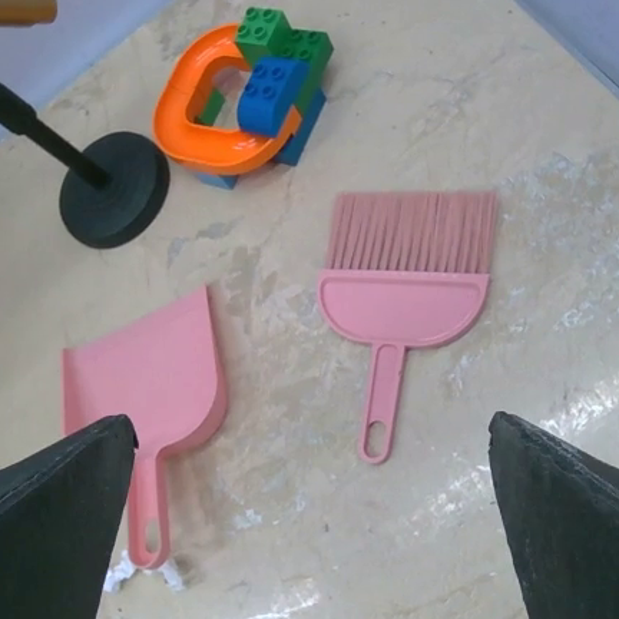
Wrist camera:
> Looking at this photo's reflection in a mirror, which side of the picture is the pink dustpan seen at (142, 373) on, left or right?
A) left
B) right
B
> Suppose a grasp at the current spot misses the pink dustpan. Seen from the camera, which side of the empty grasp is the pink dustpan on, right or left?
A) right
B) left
B
